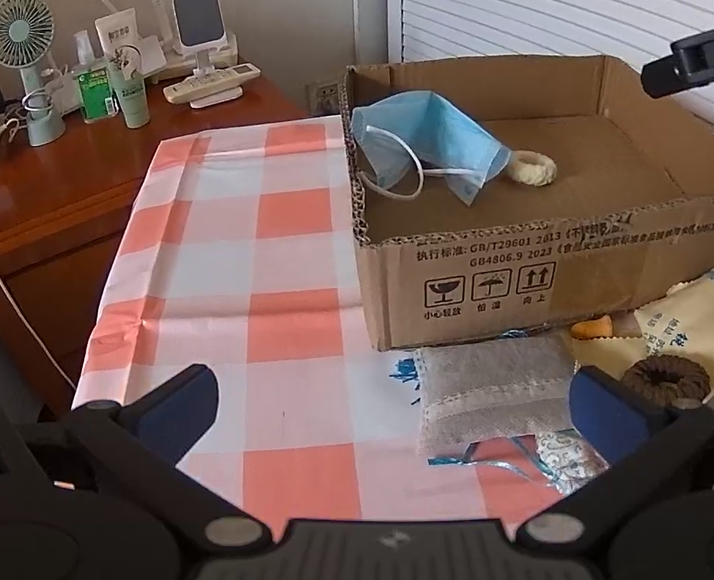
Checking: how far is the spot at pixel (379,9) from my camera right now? 988mm
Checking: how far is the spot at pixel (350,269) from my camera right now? 355mm
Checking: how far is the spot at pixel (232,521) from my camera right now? 66mm
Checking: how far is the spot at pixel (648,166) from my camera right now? 391mm
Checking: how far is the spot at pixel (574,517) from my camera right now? 63mm
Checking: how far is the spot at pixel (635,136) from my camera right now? 417mm
